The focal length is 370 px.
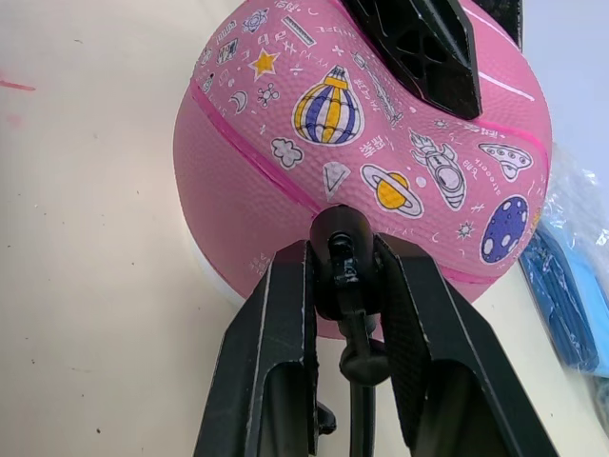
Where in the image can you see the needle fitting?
[342,255]

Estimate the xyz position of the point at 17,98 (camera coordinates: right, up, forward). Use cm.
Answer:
(-15.3, 6.9, 19.5)

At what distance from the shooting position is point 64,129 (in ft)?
0.664

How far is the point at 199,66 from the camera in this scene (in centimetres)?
13.2

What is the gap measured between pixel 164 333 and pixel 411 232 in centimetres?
13.4

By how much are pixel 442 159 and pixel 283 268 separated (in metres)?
0.069

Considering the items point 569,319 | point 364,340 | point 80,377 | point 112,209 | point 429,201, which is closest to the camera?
point 364,340

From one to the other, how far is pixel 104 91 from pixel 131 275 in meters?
0.123

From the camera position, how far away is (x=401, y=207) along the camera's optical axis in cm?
11.0

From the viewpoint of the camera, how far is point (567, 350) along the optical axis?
0.413 m

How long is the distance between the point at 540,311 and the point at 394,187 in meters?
0.452

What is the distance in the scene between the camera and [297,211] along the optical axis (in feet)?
0.371

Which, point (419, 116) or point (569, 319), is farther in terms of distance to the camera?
point (569, 319)

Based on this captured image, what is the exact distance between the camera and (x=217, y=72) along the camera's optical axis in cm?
12.3

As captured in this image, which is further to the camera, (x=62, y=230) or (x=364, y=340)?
(x=62, y=230)

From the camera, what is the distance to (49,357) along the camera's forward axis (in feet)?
0.497

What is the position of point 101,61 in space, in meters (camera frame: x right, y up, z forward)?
(-0.133, 0.109, 0.240)

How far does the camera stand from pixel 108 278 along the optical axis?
0.180 meters
